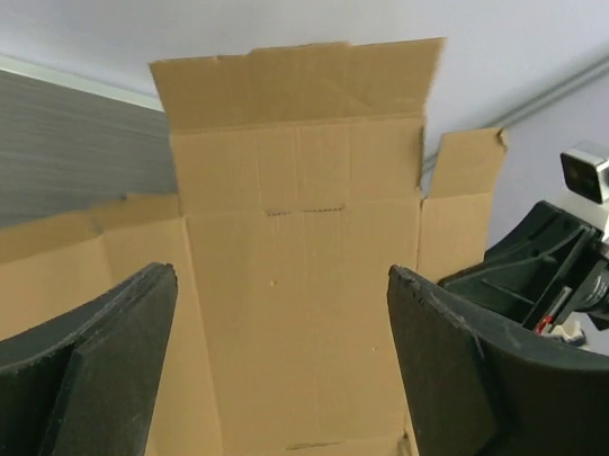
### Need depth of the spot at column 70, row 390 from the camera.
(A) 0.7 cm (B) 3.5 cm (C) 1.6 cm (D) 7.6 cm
(D) 7.6 cm

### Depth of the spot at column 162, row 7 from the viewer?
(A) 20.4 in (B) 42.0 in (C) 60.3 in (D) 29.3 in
(A) 20.4 in

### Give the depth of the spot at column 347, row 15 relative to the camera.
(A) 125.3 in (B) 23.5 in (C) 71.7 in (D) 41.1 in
(B) 23.5 in

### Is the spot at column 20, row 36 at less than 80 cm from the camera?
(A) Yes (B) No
(A) Yes

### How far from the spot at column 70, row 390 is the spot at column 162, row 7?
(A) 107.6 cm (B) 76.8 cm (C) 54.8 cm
(C) 54.8 cm

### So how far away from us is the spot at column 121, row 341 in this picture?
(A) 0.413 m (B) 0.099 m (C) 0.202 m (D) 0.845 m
(B) 0.099 m

